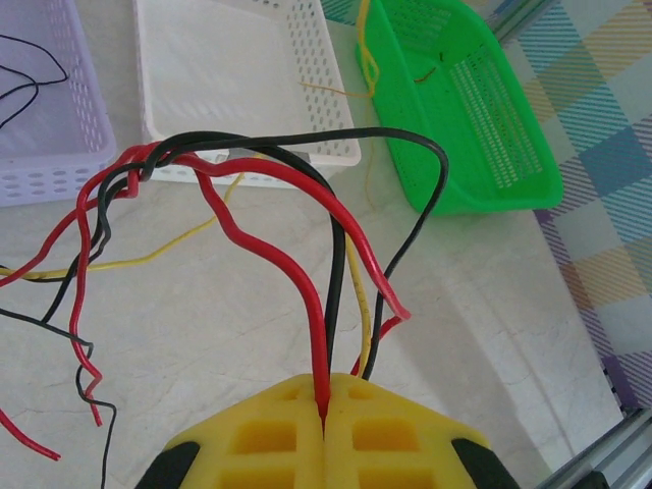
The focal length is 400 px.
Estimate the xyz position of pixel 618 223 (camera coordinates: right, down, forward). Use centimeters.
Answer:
(50.6, -3.8, 67.1)

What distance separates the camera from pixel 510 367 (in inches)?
20.93

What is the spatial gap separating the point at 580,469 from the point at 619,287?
32.3 cm

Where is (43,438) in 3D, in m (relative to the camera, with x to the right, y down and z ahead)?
(-0.193, 0.134, 0.275)

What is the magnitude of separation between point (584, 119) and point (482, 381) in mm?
515

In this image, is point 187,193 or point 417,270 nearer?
point 187,193

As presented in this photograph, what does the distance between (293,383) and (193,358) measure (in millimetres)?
286

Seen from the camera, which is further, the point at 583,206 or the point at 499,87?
the point at 583,206

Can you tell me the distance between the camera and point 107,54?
16.16 inches

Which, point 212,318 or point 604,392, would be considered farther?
point 604,392

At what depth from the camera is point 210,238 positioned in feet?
1.28

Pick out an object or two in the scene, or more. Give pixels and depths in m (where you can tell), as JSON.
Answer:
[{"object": "green basket", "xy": [509, 188], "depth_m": 0.634}, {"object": "cables", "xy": [322, 367]}, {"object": "short reddish strand", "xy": [426, 73]}, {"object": "white basket", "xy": [239, 87], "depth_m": 0.476}, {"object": "thin yellow strand", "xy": [328, 89]}]

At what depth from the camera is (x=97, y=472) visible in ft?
0.93

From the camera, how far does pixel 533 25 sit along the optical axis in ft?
2.47

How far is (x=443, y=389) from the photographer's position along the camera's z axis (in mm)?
462

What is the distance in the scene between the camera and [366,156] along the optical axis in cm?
54.5

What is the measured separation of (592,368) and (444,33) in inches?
23.57

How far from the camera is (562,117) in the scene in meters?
0.73
